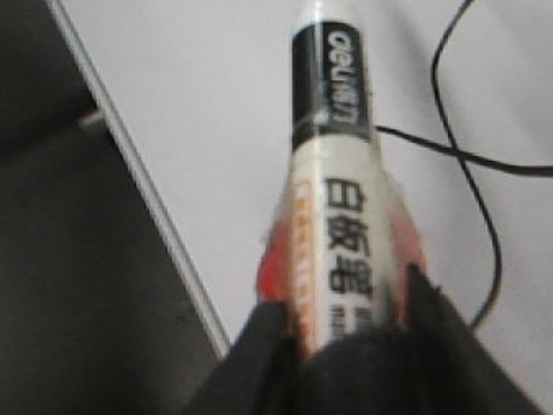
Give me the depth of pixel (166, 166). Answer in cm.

41.9

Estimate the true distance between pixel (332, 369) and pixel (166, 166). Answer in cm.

33.4

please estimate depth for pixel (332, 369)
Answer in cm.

9.4

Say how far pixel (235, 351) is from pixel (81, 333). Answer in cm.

110.2

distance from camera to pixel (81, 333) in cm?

116.1

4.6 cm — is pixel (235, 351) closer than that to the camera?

No

